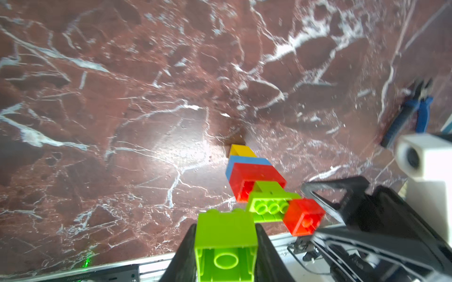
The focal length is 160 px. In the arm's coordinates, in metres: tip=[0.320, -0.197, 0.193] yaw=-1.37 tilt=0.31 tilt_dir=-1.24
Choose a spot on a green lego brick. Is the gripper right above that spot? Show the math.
Green lego brick: pixel (226, 236)
Going straight down, the gripper lands at: (225, 229)
Offset right in the picture ≈ -0.004 m
Offset up in the picture ≈ 0.012 m, after correcting for the viewing angle (in raw pixels, the point is below the landing spot)
Picture right, in the arm's axes = (cos(yaw), sin(yaw)) = (cos(-1.37), sin(-1.37)) = (0.199, -0.980)
Picture up, in the arm's axes = (-sin(yaw), cos(yaw)) = (0.980, 0.199)
Move = offset right × picture right + offset up × picture up = -0.004 × (0.199, -0.980) + 0.012 × (0.980, 0.199) = (0.011, 0.006) m
Goal = tip + move = (0.320, -0.197) + (0.011, 0.006) = (0.331, -0.191) m
Distance to move = √(0.011² + 0.006²) = 0.013 m
Lined up (within 0.02 m)? 0.013 < 0.02, so yes
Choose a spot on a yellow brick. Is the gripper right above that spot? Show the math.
Yellow brick: pixel (239, 150)
Going straight down, the gripper lands at: (225, 229)
Offset right in the picture ≈ 0.071 m
Offset up in the picture ≈ -0.037 m, after correcting for the viewing angle (in raw pixels, the point is above the landing spot)
Picture right, in the arm's axes = (cos(yaw), sin(yaw)) = (cos(-1.37), sin(-1.37)) = (0.199, -0.980)
Picture up, in the arm's axes = (-sin(yaw), cos(yaw)) = (0.980, 0.199)
Move = offset right × picture right + offset up × picture up = 0.071 × (0.199, -0.980) + (-0.037) × (0.980, 0.199) = (-0.022, -0.077) m
Goal = tip + move = (0.320, -0.197) + (-0.022, -0.077) = (0.298, -0.274) m
Distance to move = √((-0.022)² + (-0.077)²) = 0.080 m
Lined up (within 0.02 m)? 0.080 ≥ 0.02, so no
